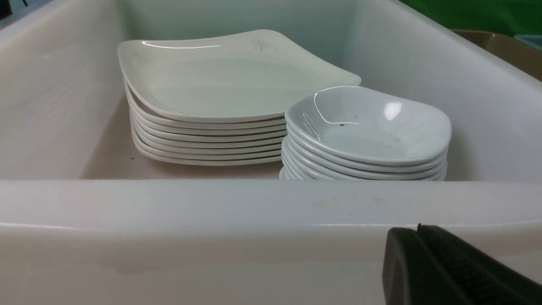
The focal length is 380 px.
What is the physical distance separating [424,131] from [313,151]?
108 millimetres

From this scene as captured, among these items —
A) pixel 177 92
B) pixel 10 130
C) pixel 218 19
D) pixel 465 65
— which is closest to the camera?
pixel 10 130

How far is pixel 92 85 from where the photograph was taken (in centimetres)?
41.6

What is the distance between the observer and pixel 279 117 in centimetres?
36.1

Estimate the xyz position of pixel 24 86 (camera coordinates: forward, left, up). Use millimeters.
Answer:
(290, 188, 53)

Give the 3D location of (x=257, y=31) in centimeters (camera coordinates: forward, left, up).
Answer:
(55.7, 2.3, 18.2)

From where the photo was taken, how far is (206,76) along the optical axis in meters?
0.47

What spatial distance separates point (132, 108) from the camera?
14.09 inches

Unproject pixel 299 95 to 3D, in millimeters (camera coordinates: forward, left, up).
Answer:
(444, -31, 72)

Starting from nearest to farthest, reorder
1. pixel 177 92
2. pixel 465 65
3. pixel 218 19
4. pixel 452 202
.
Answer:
pixel 452 202, pixel 465 65, pixel 177 92, pixel 218 19

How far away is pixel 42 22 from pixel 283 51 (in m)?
0.30

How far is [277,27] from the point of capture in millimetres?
570

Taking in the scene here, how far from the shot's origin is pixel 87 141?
0.40 meters

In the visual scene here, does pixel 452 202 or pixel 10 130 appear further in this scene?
pixel 10 130

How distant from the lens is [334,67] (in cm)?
46.8

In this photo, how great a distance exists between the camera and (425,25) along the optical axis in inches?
15.75

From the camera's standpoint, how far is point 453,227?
14.6 centimetres

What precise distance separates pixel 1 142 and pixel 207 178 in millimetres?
175

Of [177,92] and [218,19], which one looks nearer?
[177,92]

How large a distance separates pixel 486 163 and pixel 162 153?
276 mm

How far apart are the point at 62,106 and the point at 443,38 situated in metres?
0.36

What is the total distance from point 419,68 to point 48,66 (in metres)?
0.35

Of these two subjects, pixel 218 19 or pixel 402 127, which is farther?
pixel 218 19
